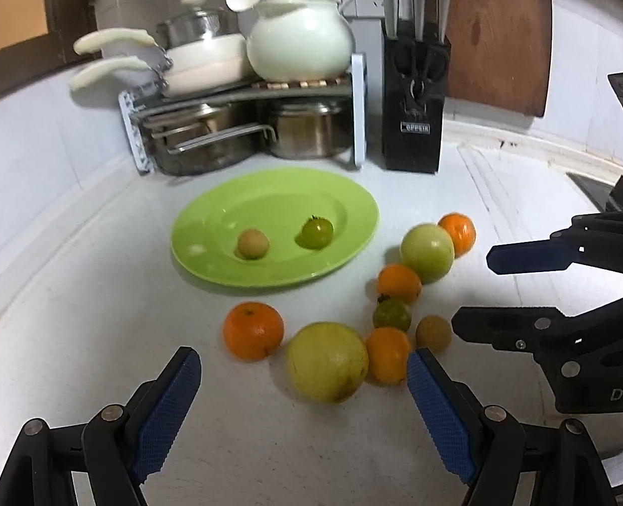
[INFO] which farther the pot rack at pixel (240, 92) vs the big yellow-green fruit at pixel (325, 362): pot rack
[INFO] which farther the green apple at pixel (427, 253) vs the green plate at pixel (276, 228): green plate
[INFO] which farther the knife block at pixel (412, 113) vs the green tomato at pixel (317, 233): knife block
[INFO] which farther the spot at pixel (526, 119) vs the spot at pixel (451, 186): spot at pixel (526, 119)
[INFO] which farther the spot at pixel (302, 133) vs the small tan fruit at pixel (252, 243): spot at pixel (302, 133)
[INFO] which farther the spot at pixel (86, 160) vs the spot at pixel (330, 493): spot at pixel (86, 160)
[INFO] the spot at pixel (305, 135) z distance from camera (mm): 457
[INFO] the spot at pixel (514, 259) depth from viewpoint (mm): 155
